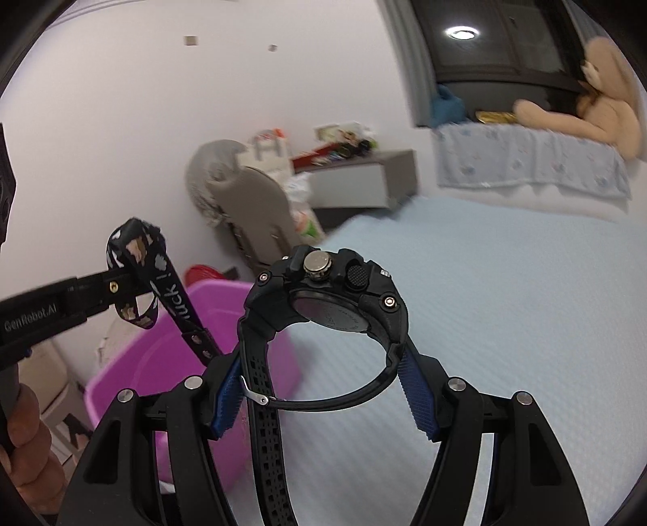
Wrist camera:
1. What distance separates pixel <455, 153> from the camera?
Maybe 1.003 m.
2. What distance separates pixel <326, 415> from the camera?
Maybe 0.359 m.
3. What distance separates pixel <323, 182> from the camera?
Maybe 1.074 m.
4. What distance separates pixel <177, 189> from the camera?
Maybe 1.163 m.
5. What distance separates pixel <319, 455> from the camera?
Maybe 0.299 m.
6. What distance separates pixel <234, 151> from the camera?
Maybe 1.164 m.
